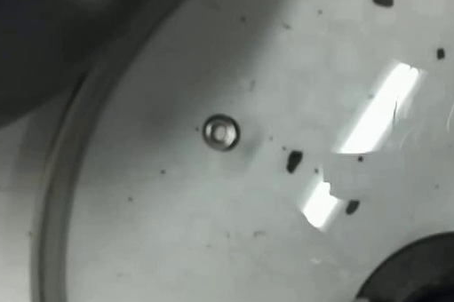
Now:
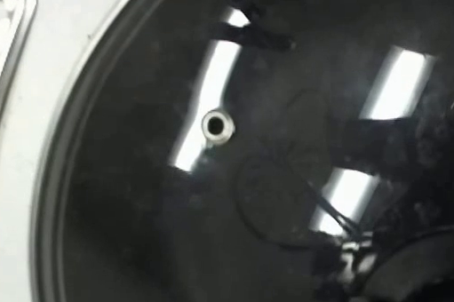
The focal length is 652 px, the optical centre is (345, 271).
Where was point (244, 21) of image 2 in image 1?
out of view
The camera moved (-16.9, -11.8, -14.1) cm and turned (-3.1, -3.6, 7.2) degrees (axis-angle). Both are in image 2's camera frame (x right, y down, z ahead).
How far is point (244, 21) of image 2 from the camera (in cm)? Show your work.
In image 1: out of view, so can't triangulate
Estimated depth ≈ 20.0 cm
